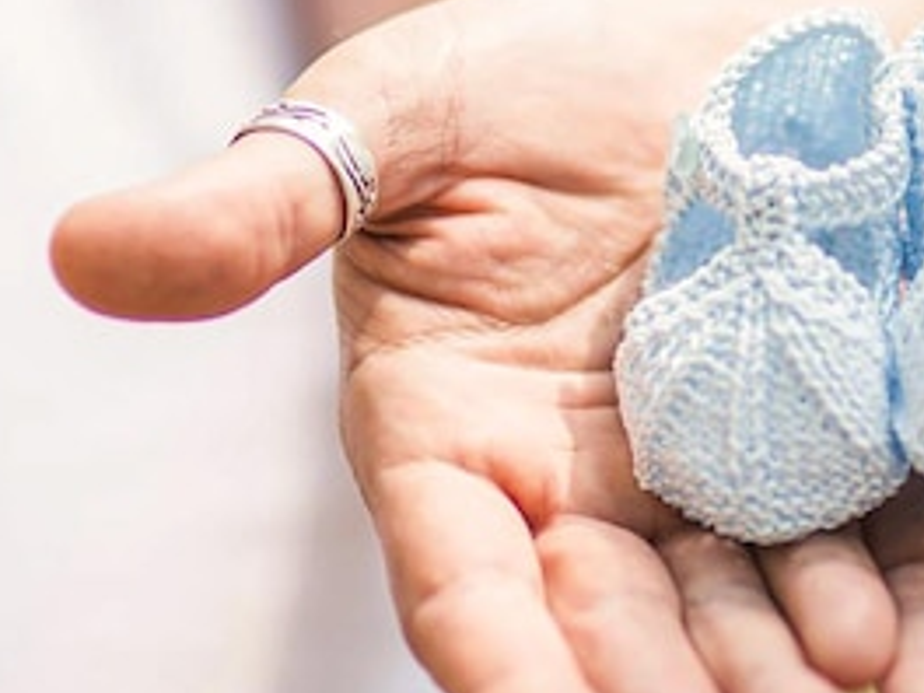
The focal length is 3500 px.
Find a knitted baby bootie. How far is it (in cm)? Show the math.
Pixel: (778, 295)
Endpoints: (743, 540), (813, 15)
Size in the image = √((813 − 743)² + (540 − 15)²) = 530 px
Physical size ≈ 9.0 cm
Distance = focal length × physical size / size in the image = 3500 × 9.0 / 530 = 59.4 cm
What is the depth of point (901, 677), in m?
0.532
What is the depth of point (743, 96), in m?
0.627
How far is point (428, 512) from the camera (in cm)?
54.4
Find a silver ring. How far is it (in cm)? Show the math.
Pixel: (330, 152)
Endpoints: (274, 103), (376, 204)
Size in the image = √((376 − 274)² + (204 − 103)²) = 144 px
Physical size ≈ 2.3 cm
Distance = focal length × physical size / size in the image = 3500 × 2.3 / 144 = 55.9 cm
